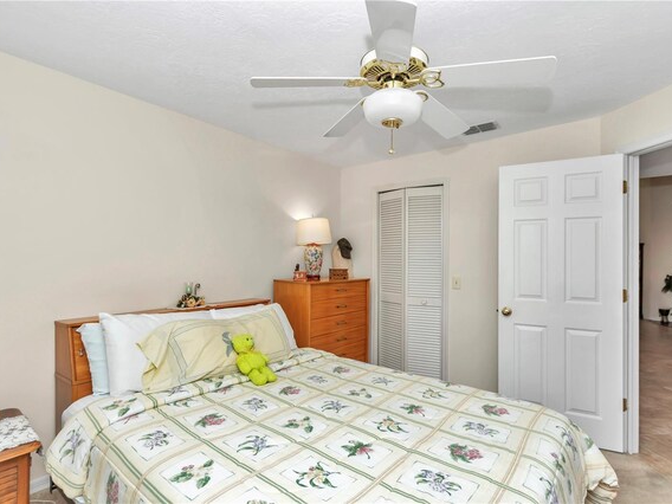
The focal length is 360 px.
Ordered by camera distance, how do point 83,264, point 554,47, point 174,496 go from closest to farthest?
1. point 174,496
2. point 554,47
3. point 83,264

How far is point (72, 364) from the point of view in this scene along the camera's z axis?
2.01m

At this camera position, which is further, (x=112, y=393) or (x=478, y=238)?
(x=478, y=238)

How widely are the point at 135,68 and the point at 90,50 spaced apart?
22 centimetres

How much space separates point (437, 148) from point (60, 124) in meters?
2.97

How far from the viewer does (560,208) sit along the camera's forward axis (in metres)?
2.68

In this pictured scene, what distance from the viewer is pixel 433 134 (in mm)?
3128

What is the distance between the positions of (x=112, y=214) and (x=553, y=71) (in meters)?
2.55

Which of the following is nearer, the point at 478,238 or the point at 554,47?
the point at 554,47

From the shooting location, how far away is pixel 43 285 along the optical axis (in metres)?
2.08

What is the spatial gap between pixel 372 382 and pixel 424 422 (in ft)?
1.86

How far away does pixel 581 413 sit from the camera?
2630mm

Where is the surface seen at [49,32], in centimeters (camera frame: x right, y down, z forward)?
(-140, -107, 177)

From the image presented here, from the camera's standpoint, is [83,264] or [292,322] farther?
[292,322]

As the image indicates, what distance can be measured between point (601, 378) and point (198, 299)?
298cm

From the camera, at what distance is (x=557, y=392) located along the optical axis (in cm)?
269

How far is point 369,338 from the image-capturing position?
13.4 ft

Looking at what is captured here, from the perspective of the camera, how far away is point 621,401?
251 cm

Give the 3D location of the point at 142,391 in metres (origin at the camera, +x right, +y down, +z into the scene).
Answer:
(-1.02, 0.73, 1.91)

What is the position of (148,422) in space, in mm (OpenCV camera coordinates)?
(-836, 763, 1618)

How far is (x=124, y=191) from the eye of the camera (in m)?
2.44

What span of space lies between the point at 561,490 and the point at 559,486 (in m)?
0.03

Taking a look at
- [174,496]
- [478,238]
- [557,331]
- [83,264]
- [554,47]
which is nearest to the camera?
[174,496]
